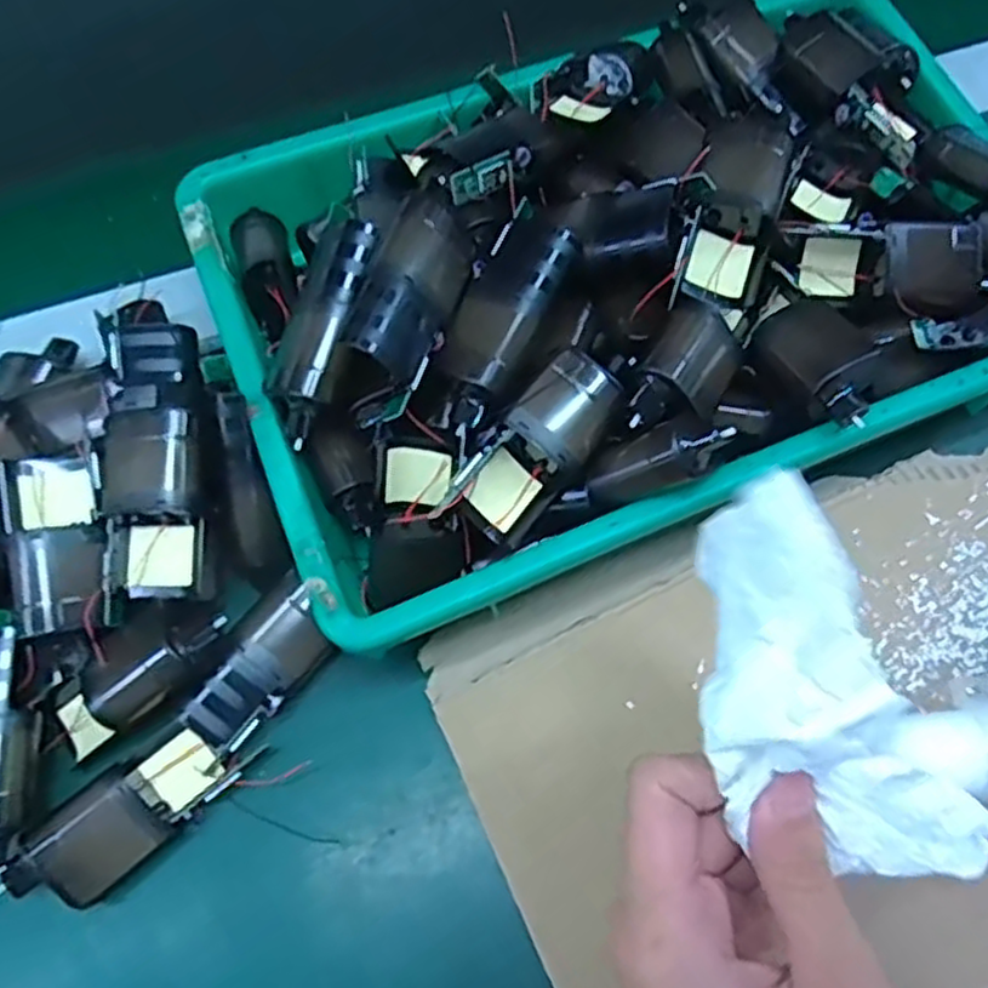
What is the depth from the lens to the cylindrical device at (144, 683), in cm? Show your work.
Edges: (60, 724), (219, 611)
Real size across the view: about 7.9 cm
Size in pixels = sqrt((219 - 60)^2 + (724 - 611)^2) = 195 px
Focal length: about 860 px
Distance = focal length * real size / size in pixels = 860 * 7.9 / 195 = 34.8 cm
